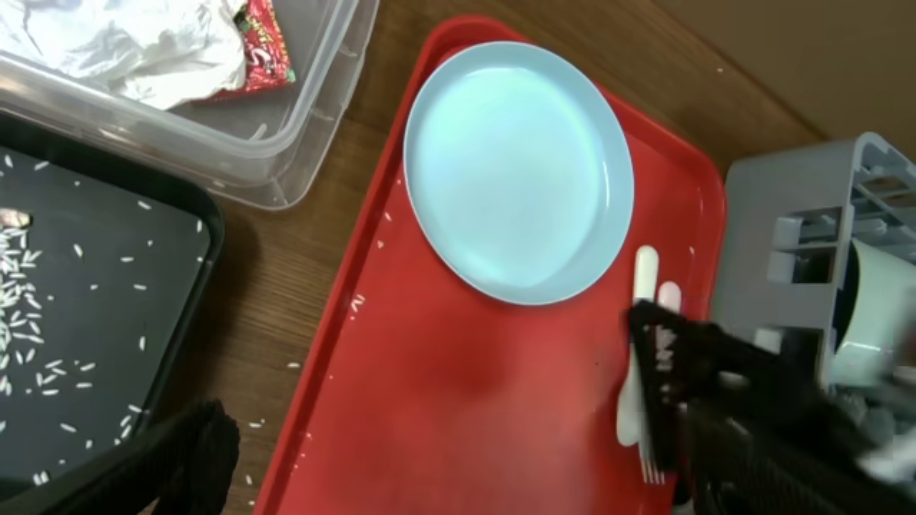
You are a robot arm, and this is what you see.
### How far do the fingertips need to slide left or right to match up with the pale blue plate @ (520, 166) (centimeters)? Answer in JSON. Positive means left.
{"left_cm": -4.5}

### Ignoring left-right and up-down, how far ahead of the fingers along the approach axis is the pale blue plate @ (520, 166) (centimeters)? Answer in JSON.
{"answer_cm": 26.7}

